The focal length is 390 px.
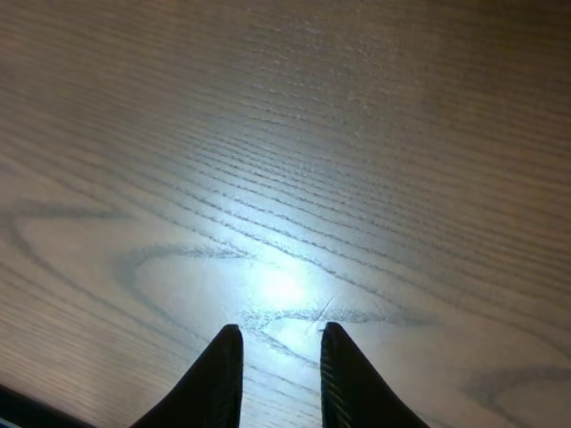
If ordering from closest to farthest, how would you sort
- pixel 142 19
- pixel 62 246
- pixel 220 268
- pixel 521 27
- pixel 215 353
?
pixel 215 353 < pixel 521 27 < pixel 142 19 < pixel 220 268 < pixel 62 246

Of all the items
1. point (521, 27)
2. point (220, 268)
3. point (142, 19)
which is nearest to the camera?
point (521, 27)

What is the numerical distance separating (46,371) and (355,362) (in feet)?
1.077

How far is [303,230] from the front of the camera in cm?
21.9

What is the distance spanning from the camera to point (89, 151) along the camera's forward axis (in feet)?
0.772

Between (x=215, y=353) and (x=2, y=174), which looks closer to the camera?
(x=215, y=353)

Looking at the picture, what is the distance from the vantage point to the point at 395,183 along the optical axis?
0.655 feet

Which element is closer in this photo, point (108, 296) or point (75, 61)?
point (75, 61)

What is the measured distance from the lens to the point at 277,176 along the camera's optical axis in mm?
213

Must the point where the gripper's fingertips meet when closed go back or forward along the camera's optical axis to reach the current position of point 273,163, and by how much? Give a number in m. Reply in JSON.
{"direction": "forward", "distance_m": 0.116}

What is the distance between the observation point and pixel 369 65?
7.29 inches

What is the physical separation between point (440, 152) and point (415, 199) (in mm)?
26

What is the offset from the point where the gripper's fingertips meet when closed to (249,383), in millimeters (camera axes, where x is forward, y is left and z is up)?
(168, 24, -81)

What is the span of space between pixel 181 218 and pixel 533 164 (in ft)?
0.624

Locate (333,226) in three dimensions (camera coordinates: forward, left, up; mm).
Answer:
(214, -27, -7)

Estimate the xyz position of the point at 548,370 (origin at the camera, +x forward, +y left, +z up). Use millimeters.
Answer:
(211, -145, -86)

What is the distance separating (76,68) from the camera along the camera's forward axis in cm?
22.0

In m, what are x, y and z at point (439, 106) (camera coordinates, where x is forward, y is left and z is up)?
(0.184, -0.073, 0.051)

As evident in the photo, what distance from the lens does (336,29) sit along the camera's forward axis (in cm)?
18.3

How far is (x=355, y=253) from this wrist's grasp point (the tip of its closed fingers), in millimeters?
129

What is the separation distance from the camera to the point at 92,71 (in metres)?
0.219

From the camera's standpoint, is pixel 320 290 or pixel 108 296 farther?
pixel 108 296

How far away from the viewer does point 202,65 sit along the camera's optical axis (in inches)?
8.01

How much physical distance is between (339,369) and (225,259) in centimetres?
17.2

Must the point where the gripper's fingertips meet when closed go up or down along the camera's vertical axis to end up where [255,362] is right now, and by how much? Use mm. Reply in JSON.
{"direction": "down", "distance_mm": 64}

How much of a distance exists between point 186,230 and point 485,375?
0.195m

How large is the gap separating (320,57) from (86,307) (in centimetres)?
23.3
